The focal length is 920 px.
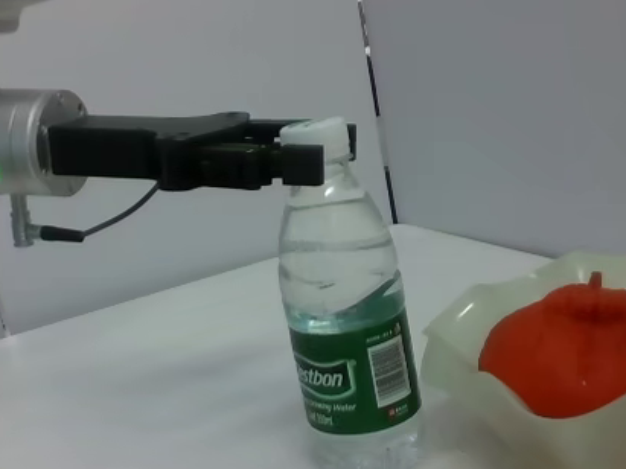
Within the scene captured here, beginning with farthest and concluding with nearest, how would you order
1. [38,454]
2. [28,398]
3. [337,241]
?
[28,398] → [38,454] → [337,241]

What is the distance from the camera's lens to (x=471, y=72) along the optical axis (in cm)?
79.9

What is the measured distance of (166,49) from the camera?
84.3cm

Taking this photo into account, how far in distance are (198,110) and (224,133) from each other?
448 millimetres

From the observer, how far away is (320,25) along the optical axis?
0.903m

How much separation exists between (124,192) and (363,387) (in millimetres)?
476

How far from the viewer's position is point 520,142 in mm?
770

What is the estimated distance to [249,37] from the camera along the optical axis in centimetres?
87.5

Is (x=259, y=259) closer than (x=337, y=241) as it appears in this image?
No

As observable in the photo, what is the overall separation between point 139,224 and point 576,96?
40.7cm

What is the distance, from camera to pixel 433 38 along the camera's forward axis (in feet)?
2.727

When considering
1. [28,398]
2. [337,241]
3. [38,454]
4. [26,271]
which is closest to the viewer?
[337,241]

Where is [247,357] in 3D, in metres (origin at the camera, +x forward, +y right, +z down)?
(0.668, -0.048, 0.089)

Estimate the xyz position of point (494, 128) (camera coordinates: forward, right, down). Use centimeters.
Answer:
(79.4, 15.4, -9.0)

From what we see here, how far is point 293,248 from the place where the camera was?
0.436 m

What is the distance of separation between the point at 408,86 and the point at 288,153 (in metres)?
0.501

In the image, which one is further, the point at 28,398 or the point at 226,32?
the point at 226,32

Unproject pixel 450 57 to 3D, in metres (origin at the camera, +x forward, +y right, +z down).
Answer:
(0.818, 0.119, -0.155)

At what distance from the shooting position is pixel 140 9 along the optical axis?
82.6cm

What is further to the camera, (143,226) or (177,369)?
(143,226)

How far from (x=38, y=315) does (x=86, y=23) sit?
10.50 inches

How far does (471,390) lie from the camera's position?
43.2 cm

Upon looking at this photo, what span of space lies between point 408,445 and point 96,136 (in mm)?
214
